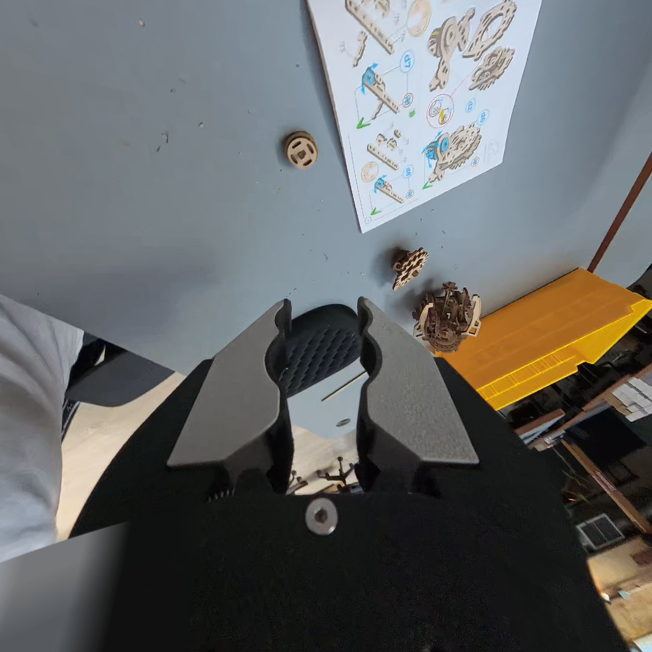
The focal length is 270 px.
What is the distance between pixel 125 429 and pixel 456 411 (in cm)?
200.1

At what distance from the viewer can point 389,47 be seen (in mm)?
157

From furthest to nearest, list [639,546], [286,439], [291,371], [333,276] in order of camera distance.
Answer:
[639,546] > [291,371] > [333,276] > [286,439]

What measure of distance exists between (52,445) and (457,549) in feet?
1.070

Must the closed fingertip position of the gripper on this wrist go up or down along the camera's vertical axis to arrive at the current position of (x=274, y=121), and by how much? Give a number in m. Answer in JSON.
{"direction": "up", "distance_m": 0.113}

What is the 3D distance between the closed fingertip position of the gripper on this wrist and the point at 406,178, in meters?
0.148

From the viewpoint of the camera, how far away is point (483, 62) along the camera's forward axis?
0.596 ft

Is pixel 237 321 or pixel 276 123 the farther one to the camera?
pixel 237 321

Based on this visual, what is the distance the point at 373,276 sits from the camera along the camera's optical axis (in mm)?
299

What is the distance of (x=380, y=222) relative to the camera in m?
0.248

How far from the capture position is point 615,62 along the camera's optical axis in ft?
0.712

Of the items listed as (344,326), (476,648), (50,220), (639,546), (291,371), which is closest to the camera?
(476,648)

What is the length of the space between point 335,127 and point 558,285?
45.4 cm

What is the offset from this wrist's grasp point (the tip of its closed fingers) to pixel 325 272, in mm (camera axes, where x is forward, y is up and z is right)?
(118, 40, 1)

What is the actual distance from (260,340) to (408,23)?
19.4cm

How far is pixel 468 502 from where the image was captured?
56 millimetres

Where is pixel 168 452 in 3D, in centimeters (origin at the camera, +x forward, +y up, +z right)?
(6.5, -3.0, -3.7)

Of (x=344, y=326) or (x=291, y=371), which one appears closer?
(x=344, y=326)

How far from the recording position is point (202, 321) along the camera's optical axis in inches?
10.40

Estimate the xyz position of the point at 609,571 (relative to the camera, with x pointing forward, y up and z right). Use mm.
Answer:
(4766, -4269, 4943)

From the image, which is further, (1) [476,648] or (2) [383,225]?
(2) [383,225]

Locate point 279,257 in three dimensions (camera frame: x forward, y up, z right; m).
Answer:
(0.241, 0.060, -0.041)

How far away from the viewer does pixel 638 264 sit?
520mm

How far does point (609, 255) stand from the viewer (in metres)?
0.454

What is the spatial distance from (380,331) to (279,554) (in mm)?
77

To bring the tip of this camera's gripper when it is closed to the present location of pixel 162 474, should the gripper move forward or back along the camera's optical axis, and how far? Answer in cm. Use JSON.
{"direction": "back", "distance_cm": 9.2}

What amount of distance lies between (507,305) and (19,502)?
1.978ft
